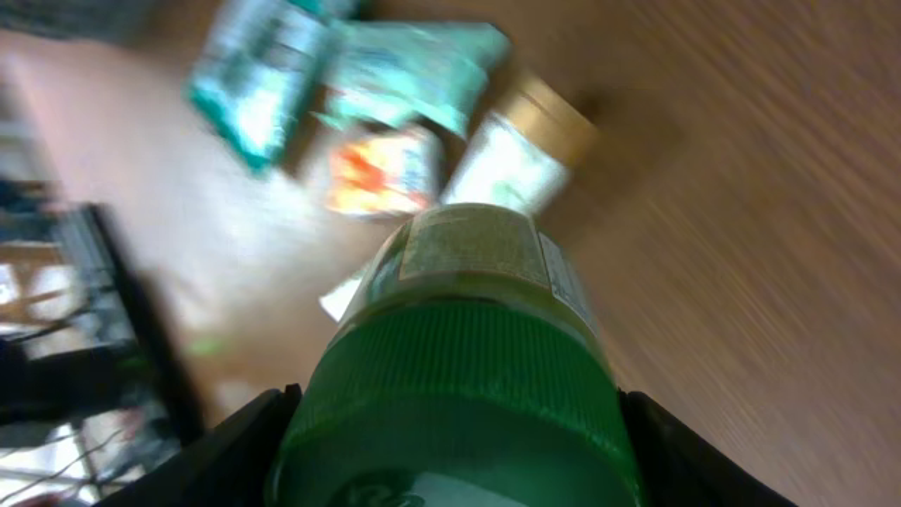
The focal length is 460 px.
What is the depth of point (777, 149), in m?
0.226
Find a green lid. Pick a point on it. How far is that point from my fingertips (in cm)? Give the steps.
Where the fingertips would meet: pixel (445, 419), depth: about 9.5 cm
Green lid: pixel (461, 395), depth: about 6.6 cm
Ahead = object depth - fingertip depth = 6.6 - 9.5 = -2.9 cm
Right of the fingertips: about 0.2 cm
Down from the fingertips: about -1.4 cm
Straight-line distance = sqrt(ahead^2 + right^2 + down^2) = sqrt((-2.9)^2 + 0.2^2 + (-1.4)^2) = 3.2 cm
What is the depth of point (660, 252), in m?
0.250
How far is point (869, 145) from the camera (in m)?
0.210
